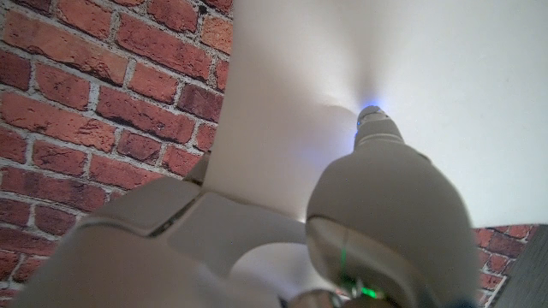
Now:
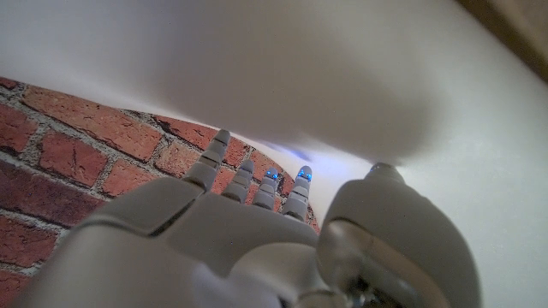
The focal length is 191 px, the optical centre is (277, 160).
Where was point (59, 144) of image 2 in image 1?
[226, 69]
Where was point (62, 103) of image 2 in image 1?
[223, 37]
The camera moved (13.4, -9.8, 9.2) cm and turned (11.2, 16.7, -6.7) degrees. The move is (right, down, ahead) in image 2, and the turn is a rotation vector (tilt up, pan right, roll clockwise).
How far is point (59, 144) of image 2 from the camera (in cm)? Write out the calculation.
Same point in image 1: (226, 69)
Lens distortion: small, but non-square pixels can throw off triangulation
Depth by eye ≈ 30.3 cm
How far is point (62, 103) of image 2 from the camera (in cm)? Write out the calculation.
Same point in image 1: (223, 37)
Lens distortion: small, but non-square pixels can throw off triangulation
Depth by eye ≈ 30.2 cm
